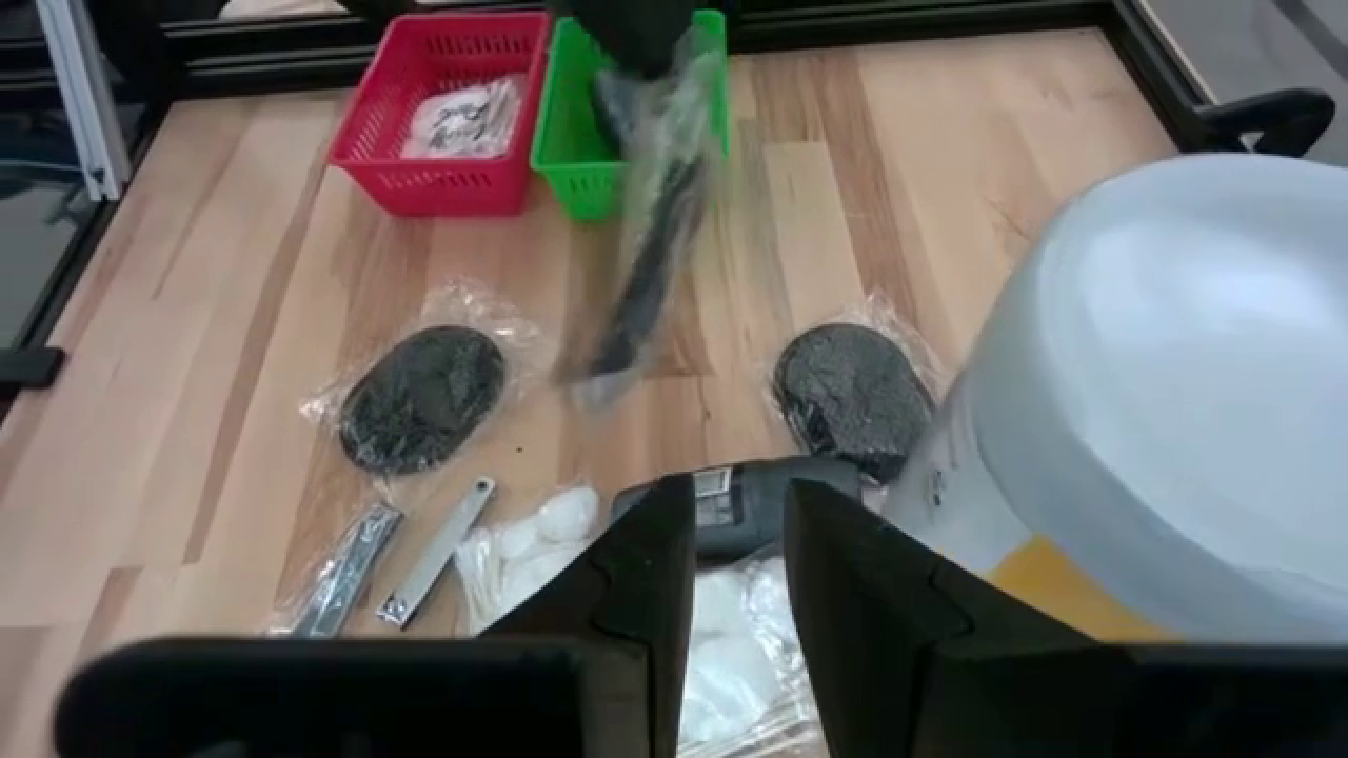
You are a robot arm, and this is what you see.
Prompt: From this photo, how wide is the dark round toiletry located at (x=418, y=403) in m? A rough figure will do. Format: JSON
Response: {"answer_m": 0.10}

Prompt: I'd like the distance from the camera to the green tray. Report lengths in m. A rough figure will do. Format: JSON
Response: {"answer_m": 0.45}

